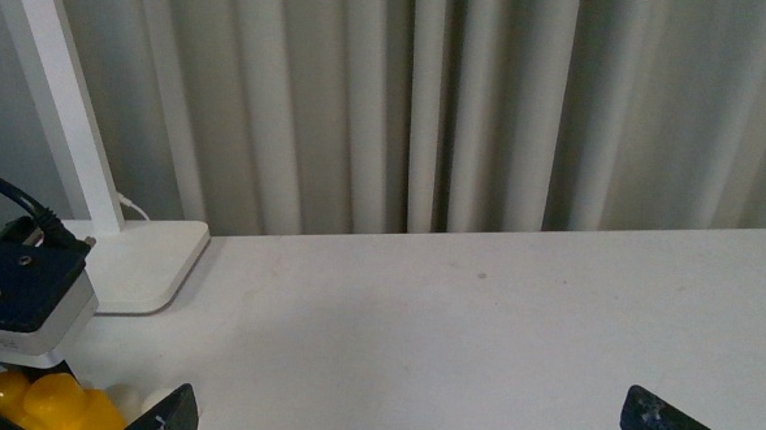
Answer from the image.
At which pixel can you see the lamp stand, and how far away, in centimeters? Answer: x=148, y=268, 47 centimetres
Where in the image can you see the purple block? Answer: purple block not found
